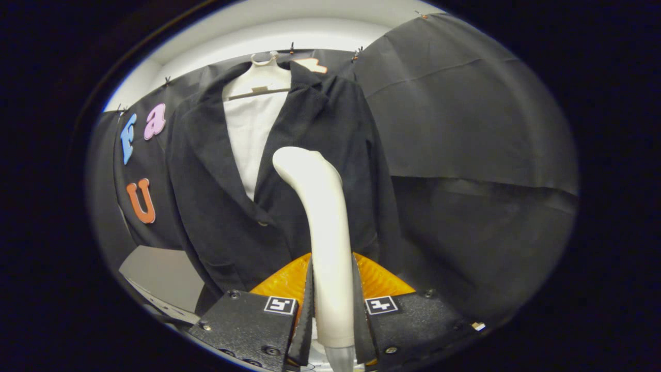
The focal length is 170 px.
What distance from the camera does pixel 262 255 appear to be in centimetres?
21.3

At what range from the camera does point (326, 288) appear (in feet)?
0.311

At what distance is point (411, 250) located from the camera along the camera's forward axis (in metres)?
0.588

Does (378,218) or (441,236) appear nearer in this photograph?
(378,218)

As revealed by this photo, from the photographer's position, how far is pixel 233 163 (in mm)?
173

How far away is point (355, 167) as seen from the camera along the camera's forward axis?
22.9 centimetres

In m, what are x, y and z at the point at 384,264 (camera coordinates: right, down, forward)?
(0.095, 0.169, 0.281)

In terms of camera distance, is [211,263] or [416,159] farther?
[416,159]

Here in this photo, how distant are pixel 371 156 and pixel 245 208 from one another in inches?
7.78

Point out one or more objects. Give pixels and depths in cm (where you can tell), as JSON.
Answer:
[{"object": "black jacket", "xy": [222, 206], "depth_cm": 18.9}, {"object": "white garment steamer", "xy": [323, 222], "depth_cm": 12.3}, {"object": "white hanger", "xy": [261, 77]}, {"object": "white shirt", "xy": [253, 134], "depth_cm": 18.2}]

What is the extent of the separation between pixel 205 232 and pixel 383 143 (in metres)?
0.564

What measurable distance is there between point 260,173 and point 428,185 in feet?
1.444

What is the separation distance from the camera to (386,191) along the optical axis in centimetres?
26.4

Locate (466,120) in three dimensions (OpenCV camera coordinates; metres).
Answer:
(0.328, -0.195, 0.279)

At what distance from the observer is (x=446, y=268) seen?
414mm

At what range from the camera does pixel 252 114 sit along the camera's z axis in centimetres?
18.0

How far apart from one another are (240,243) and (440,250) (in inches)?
21.94

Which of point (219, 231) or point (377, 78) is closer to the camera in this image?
point (219, 231)
